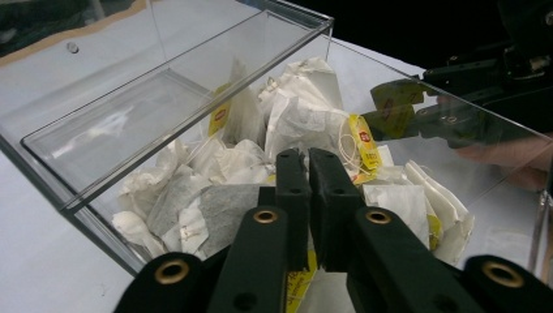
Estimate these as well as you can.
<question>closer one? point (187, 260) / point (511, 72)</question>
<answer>Point (187, 260).</answer>
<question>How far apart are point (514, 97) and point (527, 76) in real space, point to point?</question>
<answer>About 1.5 centimetres.</answer>
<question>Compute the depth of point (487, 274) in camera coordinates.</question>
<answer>About 5.6 centimetres.</answer>
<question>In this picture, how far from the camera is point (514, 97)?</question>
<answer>About 19.3 centimetres.</answer>
